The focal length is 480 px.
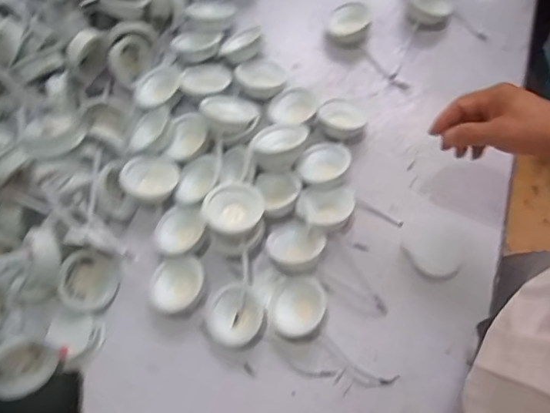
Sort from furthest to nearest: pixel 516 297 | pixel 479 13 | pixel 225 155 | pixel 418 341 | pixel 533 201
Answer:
pixel 533 201 → pixel 479 13 → pixel 225 155 → pixel 418 341 → pixel 516 297

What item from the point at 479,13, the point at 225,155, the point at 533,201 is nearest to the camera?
the point at 225,155

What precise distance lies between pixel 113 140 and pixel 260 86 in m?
0.214

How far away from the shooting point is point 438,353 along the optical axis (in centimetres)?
57.0

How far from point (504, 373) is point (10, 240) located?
21.92 inches

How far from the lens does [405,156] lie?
2.140ft

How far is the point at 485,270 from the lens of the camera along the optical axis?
59.2 cm

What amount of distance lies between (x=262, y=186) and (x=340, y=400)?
0.914 feet

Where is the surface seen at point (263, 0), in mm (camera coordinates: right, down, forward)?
(-18, -322, 749)

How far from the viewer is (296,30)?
2.420 ft

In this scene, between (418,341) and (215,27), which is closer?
(418,341)

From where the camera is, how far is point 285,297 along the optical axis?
58.8cm

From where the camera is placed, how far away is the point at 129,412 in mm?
577

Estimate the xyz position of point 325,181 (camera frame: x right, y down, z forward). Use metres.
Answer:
(0.066, -0.032, 0.618)

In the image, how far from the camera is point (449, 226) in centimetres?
61.9

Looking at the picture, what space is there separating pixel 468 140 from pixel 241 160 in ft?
0.940

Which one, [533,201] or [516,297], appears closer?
[516,297]

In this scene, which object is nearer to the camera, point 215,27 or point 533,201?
point 215,27

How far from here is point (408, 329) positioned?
0.582 meters

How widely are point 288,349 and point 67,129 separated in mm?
379

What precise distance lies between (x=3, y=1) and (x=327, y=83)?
0.427m

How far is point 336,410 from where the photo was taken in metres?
0.560

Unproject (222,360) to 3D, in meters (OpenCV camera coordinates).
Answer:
(-0.065, 0.191, 0.597)
